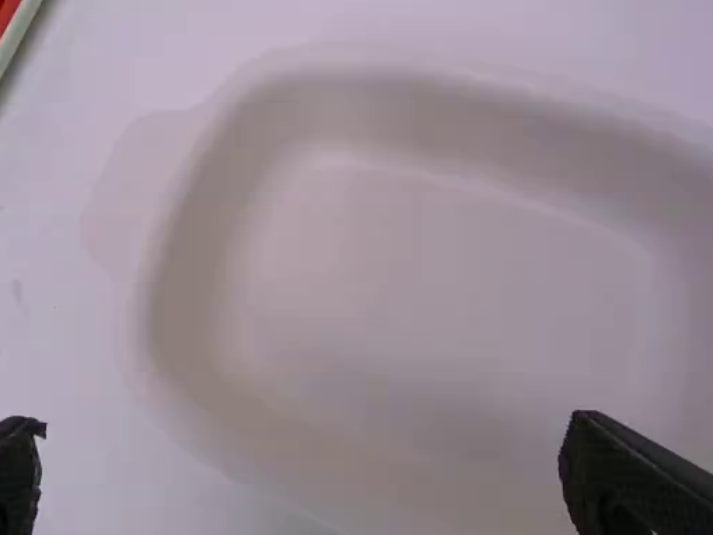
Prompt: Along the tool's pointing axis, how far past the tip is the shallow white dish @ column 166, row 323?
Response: 0.083 m.

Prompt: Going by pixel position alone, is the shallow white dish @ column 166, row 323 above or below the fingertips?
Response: Above.

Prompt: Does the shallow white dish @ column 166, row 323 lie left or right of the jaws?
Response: Left.

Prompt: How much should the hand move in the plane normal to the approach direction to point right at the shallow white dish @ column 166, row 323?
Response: Left by 0.046 m and down by 0.031 m.

